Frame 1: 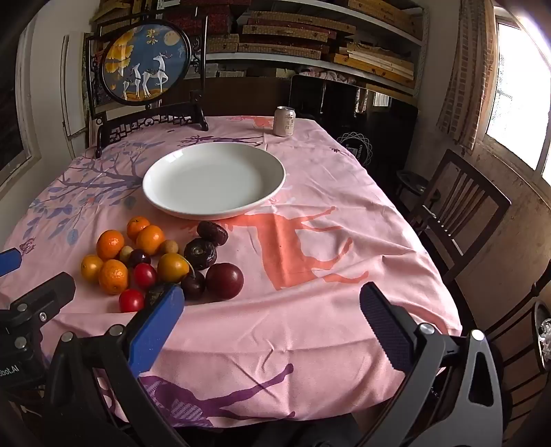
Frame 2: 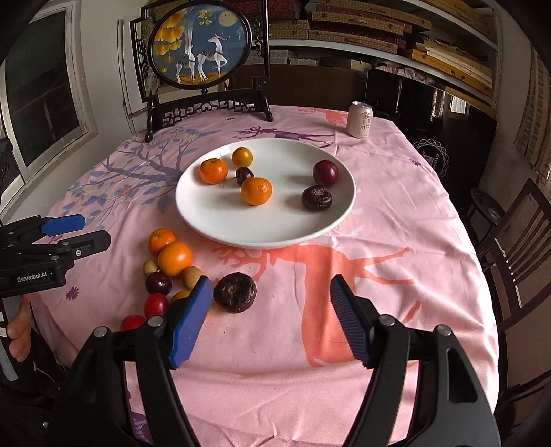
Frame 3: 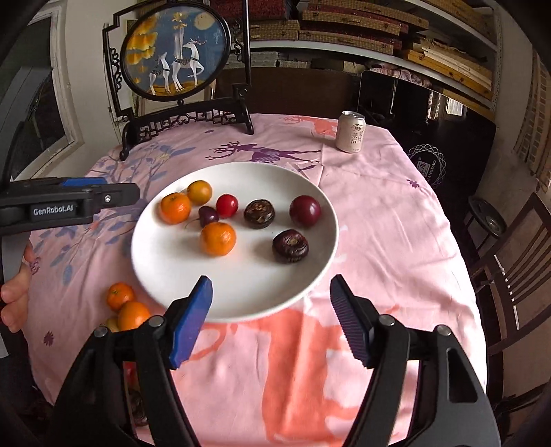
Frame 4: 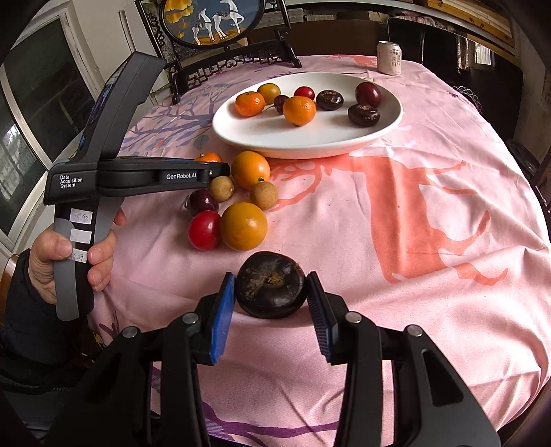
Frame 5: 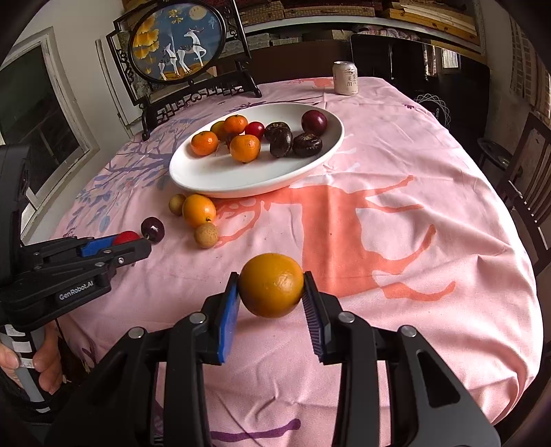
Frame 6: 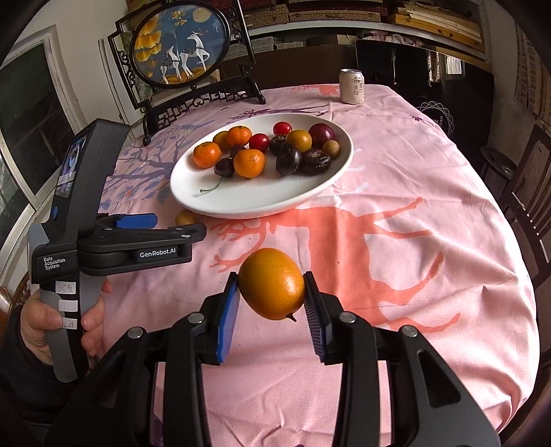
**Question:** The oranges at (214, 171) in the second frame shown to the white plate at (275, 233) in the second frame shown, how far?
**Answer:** About 14.1 centimetres

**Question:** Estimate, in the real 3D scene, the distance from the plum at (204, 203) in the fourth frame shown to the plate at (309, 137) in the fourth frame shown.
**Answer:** About 14.1 centimetres

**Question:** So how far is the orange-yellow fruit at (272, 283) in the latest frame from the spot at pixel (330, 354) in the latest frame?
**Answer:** About 4.6 centimetres

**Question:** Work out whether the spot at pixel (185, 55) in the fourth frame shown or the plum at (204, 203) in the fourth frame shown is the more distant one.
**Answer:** The spot at pixel (185, 55) in the fourth frame shown

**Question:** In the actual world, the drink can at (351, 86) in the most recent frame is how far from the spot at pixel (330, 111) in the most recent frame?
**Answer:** About 10.3 centimetres

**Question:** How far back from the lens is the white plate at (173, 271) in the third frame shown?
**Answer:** About 22.2 centimetres

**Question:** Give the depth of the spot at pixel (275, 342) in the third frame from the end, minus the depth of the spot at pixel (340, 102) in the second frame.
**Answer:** -91.9 centimetres

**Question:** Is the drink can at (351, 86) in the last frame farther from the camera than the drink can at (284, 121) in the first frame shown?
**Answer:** No

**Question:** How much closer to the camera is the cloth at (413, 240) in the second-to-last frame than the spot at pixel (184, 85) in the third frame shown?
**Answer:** 28.7 centimetres

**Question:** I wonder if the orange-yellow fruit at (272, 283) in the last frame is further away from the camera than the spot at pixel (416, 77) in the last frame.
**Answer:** No

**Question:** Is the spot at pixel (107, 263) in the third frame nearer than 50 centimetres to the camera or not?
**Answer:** Yes

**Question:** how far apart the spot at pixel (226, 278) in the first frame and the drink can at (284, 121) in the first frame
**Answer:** About 52.9 centimetres

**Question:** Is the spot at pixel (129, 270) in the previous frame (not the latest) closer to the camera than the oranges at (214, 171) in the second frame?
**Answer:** Yes

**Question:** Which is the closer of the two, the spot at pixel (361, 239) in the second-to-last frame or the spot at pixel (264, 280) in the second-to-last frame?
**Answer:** The spot at pixel (264, 280) in the second-to-last frame

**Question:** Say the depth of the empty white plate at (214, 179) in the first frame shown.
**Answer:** About 37.7 centimetres

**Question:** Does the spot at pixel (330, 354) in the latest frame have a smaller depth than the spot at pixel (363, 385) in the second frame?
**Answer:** Yes

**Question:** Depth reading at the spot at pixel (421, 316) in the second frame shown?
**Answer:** About 16.5 centimetres

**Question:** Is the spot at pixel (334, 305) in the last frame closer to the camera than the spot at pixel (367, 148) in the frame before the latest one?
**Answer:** Yes

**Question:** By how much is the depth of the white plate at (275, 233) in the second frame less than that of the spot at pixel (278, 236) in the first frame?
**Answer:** 4.0 centimetres

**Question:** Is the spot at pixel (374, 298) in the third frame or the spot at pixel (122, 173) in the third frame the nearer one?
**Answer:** The spot at pixel (374, 298) in the third frame

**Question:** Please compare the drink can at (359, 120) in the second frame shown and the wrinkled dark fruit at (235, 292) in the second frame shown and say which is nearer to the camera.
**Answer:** The wrinkled dark fruit

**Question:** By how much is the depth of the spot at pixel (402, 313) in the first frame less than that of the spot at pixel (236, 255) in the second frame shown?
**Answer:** 16.5 centimetres

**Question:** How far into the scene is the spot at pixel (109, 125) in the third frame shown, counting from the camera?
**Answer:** About 103.1 centimetres

